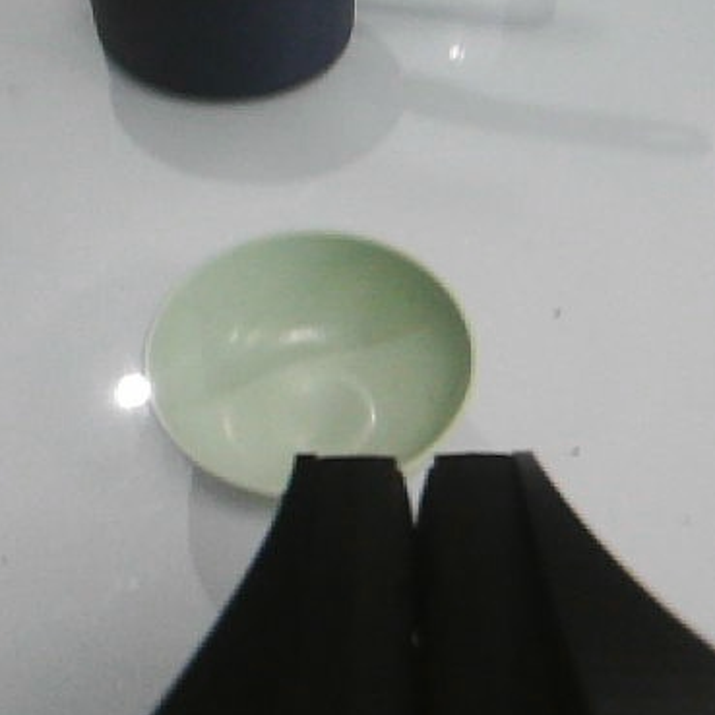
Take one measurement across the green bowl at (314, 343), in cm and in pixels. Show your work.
Real size ~ 13.3 cm
Edges: (154, 390), (465, 326)
Size in the image = sqrt((465 - 154)**2 + (390 - 326)**2) = 318 px
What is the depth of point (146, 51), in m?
0.55
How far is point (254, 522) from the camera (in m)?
0.40
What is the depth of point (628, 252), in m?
0.52
